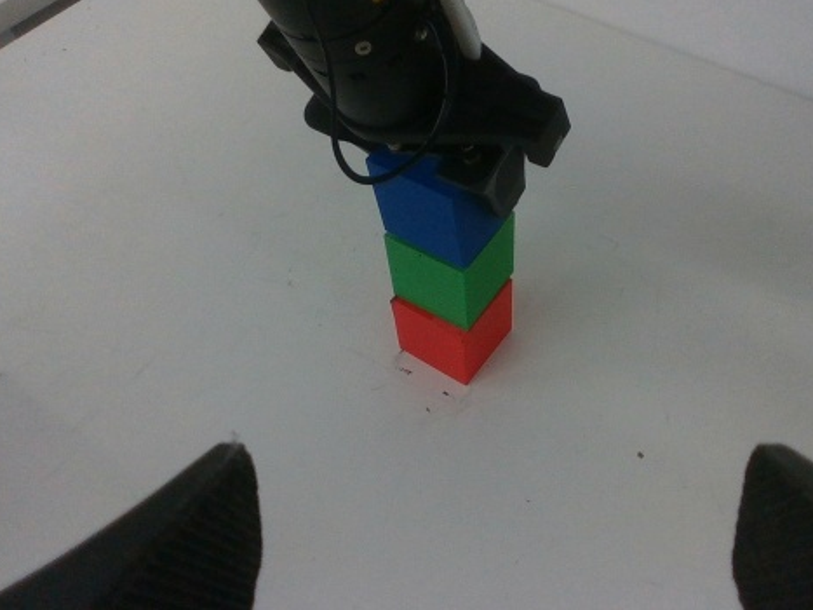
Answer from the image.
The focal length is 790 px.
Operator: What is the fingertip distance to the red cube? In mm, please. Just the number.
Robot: 320
